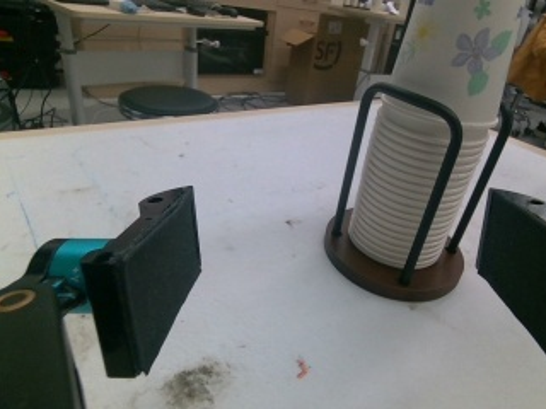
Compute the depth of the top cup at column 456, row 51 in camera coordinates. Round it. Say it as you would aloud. eighteen centimetres
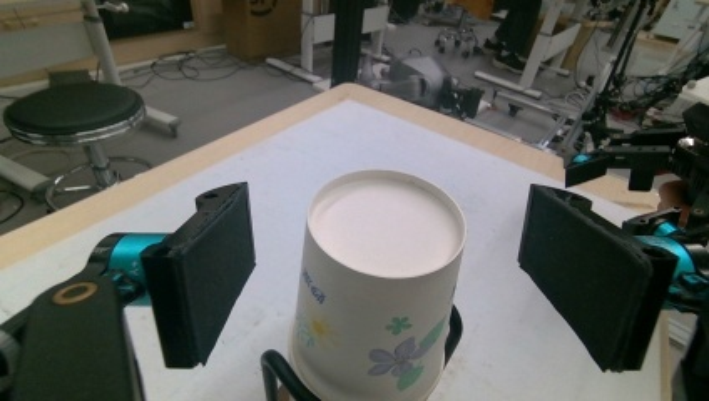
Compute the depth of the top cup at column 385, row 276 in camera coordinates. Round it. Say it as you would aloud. eleven centimetres
